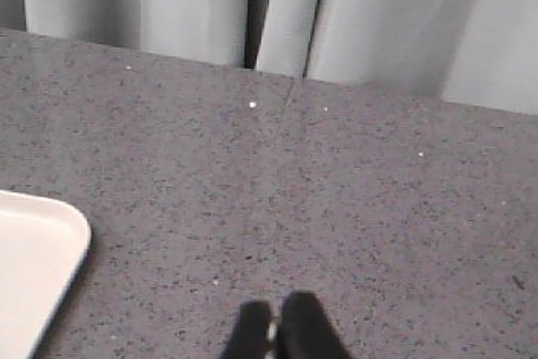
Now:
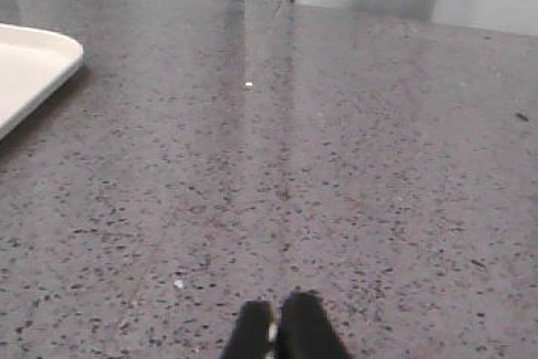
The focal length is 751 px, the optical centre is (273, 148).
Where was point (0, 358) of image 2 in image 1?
out of view
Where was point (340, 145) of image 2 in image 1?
hidden
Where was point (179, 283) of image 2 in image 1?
out of view
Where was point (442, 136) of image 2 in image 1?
[435, 324]
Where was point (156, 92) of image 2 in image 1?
[161, 270]
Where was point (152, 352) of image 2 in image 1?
out of view
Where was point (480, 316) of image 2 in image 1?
out of view
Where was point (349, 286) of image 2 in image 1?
out of view
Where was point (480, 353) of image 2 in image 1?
out of view
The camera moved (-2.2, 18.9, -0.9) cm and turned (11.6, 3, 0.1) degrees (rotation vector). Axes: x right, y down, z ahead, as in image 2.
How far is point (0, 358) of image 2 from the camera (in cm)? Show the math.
Same point in image 1: out of view, so can't triangulate
Depth by eye ≈ 22.1 cm
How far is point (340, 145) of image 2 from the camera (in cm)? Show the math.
Same point in image 1: hidden, so can't triangulate
Depth by eye ≈ 38.4 cm
